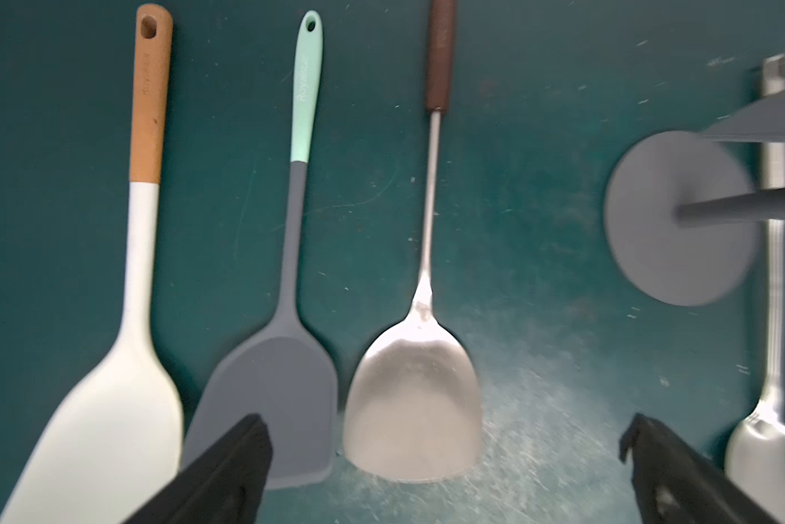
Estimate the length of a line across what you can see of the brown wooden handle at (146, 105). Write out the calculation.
Physical span ~ 12.2 cm
Edges: (141, 181), (155, 4)
Span in pixels = sqrt((155 - 141)**2 + (181 - 4)**2) = 178 px
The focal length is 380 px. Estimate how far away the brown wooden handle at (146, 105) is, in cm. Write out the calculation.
Distance = focal length * physical span / span in pixels = 380 * 12.2 / 178 = 26.0 cm
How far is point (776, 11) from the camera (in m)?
0.344
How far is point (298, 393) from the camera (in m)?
0.272
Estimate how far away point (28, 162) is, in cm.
27.3
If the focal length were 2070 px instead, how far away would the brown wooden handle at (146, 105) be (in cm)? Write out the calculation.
Distance = focal length * physical span / span in pixels = 2070 * 12.2 / 178 = 141.9 cm
